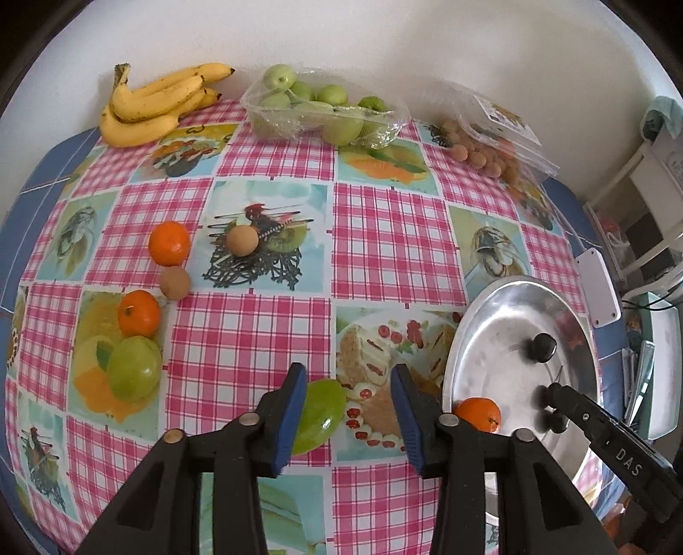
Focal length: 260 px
I'd like the distance from the camera to the spot at (190, 287).
1: 0.08 m
2: 0.04 m
3: 0.18 m
3: 0.18 m
farther from camera: the spot at (397, 216) or the spot at (236, 291)?
1: the spot at (236, 291)
2: the spot at (397, 216)
2: the spot at (397, 216)
Give the depth of the spot at (243, 200) relative to the camera.
1: 0.22 m
2: 0.43 m
1: 0.22 m
Find the depth of the spot at (210, 156).
1: 0.23 m
2: 0.50 m
3: 0.11 m
4: 0.05 m
1: 0.23 m
depth from camera for the spot at (265, 314)
1: 0.32 m
2: 0.56 m
3: 0.19 m
4: 0.11 m
3: 0.19 m
Compute the depth of the spot at (166, 176) in camera coordinates.
1: 0.21 m
2: 0.44 m
1: 0.21 m
Compute the norm of the vector from the spot at (397, 216) to the spot at (210, 156).
1: 0.13 m
2: 0.07 m
3: 0.22 m
3: 0.22 m
